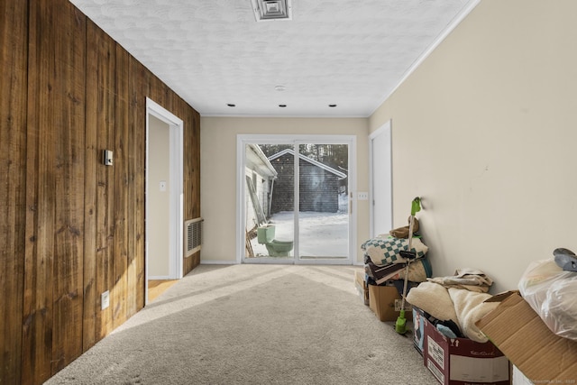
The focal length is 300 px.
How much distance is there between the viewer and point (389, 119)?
12.6 ft

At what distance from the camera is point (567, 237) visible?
1379mm

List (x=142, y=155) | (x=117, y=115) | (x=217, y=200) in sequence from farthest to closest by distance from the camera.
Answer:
(x=217, y=200)
(x=142, y=155)
(x=117, y=115)

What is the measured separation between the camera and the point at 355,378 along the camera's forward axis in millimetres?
1854

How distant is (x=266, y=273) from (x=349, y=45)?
3.07 metres

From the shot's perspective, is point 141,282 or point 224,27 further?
point 141,282

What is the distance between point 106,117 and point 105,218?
31.9 inches

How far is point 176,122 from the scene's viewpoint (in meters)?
3.94

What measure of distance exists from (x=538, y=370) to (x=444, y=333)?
676mm

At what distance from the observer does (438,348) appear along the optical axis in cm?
176

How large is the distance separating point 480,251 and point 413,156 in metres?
1.31

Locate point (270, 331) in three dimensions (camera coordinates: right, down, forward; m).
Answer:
(-0.15, 1.15, 2.49)

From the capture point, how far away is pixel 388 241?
8.96ft

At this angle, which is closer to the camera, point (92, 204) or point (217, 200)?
point (92, 204)

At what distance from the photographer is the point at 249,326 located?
8.43 feet

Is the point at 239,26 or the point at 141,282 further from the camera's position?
the point at 141,282

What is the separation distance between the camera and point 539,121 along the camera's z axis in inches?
59.6

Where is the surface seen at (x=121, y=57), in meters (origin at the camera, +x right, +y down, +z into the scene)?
(-1.46, -1.18, 2.62)

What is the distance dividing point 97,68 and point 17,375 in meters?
2.05

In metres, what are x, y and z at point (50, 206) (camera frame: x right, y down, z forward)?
(-1.45, 0.09, 1.83)

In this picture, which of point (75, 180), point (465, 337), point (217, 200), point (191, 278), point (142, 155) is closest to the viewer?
point (465, 337)

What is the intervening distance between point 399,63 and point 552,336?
2.59m

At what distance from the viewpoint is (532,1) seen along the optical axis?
1.55m
